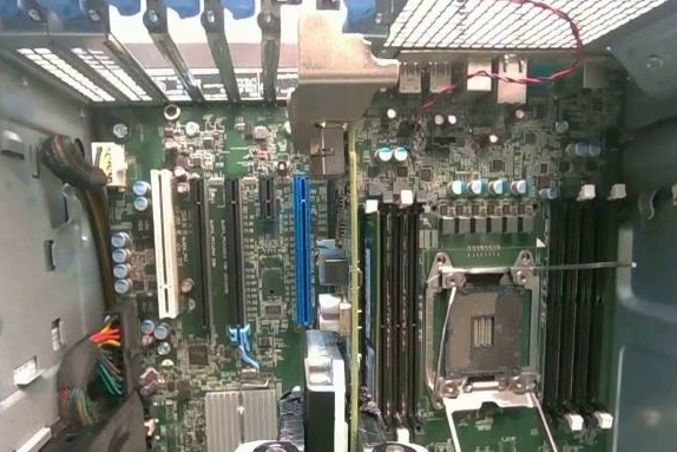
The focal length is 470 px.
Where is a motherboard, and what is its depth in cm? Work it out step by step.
Pixel: (485, 195)
Endpoints: (116, 289), (613, 283)
Size in the image = sqrt((613 - 116)^2 + (289 - 283)^2) = 497 px
Real size: about 31.6 cm
Depth = focal length * real size / size in the image = 470 * 31.6 / 497 = 29.9 cm
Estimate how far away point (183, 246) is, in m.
0.282
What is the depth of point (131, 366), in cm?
27.0
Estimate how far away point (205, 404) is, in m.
0.290
